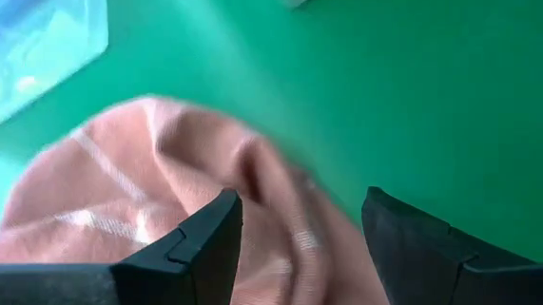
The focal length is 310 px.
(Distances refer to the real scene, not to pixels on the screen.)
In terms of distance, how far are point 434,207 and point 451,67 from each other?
6.6 centimetres

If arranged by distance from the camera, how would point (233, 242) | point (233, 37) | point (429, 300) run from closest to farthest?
1. point (429, 300)
2. point (233, 242)
3. point (233, 37)

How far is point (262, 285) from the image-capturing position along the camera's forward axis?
124 mm

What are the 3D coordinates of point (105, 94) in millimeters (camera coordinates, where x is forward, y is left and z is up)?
(243, 132, 46)

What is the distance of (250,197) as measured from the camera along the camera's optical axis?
0.478 feet

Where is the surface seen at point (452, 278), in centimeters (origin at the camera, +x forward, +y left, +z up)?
(6.0, -3.6, -2.5)

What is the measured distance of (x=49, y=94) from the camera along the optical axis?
10.96 inches

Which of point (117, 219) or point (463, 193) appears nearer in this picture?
point (463, 193)

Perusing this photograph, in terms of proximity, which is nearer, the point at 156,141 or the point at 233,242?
the point at 233,242

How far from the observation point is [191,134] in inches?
6.40

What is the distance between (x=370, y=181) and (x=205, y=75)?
128 millimetres

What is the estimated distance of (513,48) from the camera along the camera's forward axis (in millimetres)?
131

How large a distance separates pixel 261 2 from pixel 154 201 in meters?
0.15

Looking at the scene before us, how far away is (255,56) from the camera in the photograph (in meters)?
0.19

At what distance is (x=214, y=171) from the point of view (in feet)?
0.50

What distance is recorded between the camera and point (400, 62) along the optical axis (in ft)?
0.49

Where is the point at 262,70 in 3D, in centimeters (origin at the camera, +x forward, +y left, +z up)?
(18.5, 0.5, 4.9)

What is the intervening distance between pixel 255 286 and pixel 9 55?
394mm

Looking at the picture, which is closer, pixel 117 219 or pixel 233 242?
pixel 233 242

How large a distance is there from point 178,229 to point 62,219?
137 millimetres

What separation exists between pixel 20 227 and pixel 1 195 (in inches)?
4.58

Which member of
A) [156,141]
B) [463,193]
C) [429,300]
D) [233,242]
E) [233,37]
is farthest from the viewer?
[233,37]

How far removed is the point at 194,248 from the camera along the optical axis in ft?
0.21
